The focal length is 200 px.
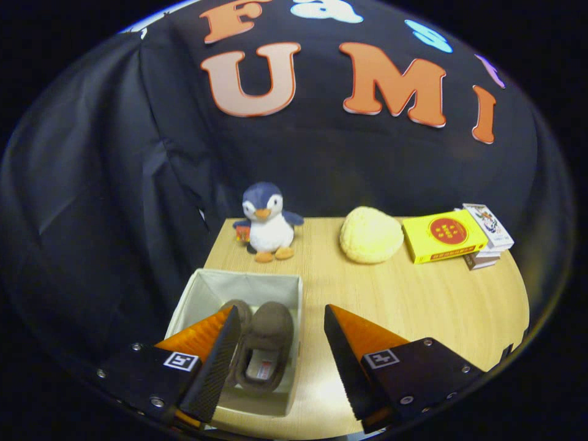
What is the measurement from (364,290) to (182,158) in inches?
33.32

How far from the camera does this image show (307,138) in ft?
2.013

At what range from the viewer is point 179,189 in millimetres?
760

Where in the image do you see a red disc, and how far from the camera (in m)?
(443, 235), 0.496 m

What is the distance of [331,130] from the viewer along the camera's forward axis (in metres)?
0.582

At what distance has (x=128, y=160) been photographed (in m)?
0.533

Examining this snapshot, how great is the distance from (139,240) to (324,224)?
2.381 ft

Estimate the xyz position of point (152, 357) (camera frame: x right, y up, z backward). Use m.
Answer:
(-0.063, -0.070, -0.052)

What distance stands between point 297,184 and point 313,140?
0.204 metres

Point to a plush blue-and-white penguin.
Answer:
(267,222)

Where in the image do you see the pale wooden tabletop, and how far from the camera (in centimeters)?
(424,306), 37.7 centimeters

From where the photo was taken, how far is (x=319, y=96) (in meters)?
0.505

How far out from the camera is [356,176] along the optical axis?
0.673 meters

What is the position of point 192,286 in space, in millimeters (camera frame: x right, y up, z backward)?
(-172, -128, -294)

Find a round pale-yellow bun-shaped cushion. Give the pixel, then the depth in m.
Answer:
(372, 235), 0.467 m

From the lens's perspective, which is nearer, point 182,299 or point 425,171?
point 182,299

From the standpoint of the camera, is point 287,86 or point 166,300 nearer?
point 287,86

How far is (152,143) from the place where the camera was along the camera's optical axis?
607 mm

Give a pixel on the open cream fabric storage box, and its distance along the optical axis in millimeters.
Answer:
(243, 283), 331 millimeters

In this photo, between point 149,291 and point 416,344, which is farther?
point 149,291

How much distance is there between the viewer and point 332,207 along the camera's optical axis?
77.5 cm

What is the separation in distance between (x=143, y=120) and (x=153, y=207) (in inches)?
16.68
